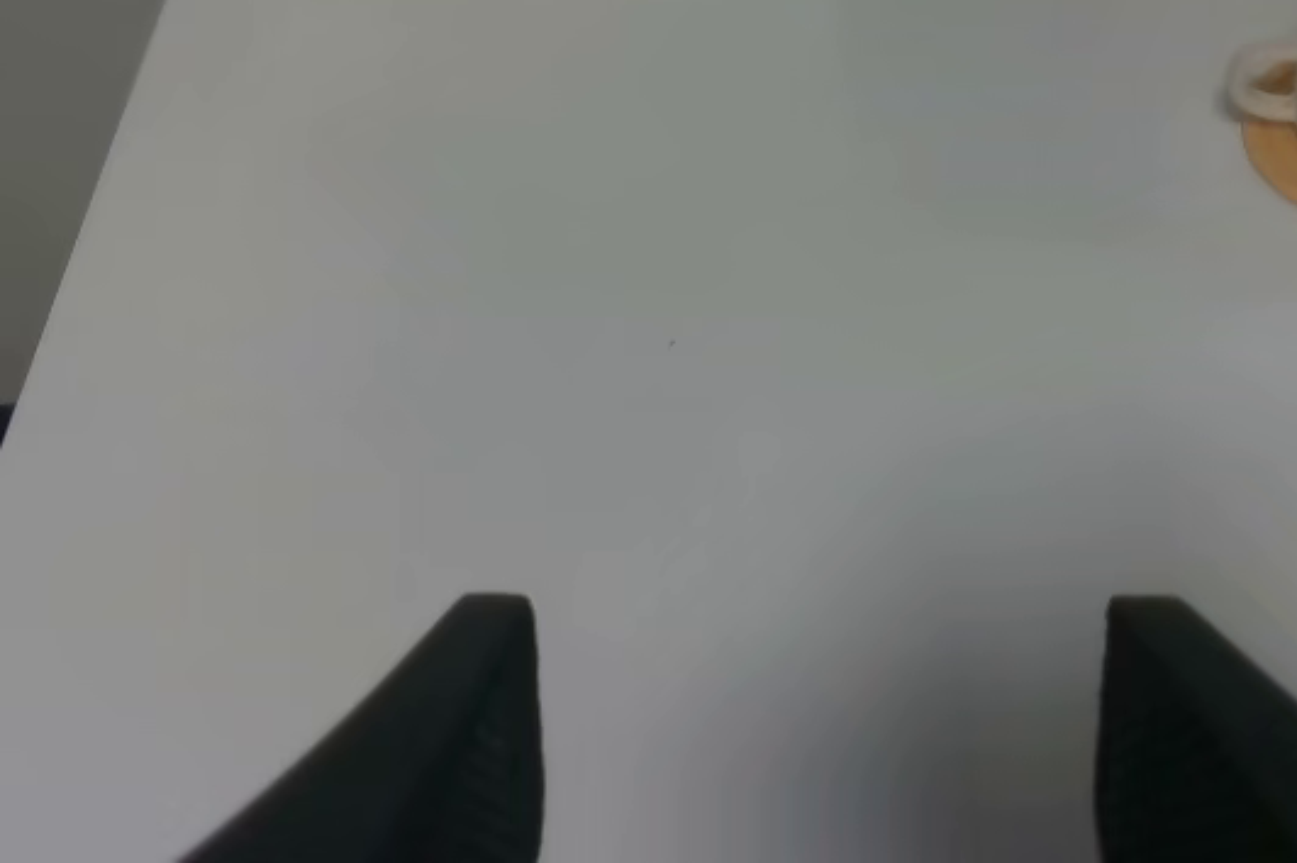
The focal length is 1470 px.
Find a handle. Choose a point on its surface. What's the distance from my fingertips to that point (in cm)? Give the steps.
Where the fingertips would meet: pixel (834, 645), depth ≈ 12.4 cm
Handle: pixel (1254, 59), depth ≈ 40.6 cm
Ahead = object depth - fingertip depth = 40.6 - 12.4 = 28.2 cm
Right of the fingertips ≈ 12.2 cm
Down from the fingertips ≈ -9.2 cm
Distance = sqrt(ahead^2 + right^2 + down^2) = sqrt(28.2^2 + 12.2^2 + (-9.2)^2) = 32.1 cm
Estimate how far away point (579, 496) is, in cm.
38.0
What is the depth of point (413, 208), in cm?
44.6
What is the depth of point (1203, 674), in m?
0.106
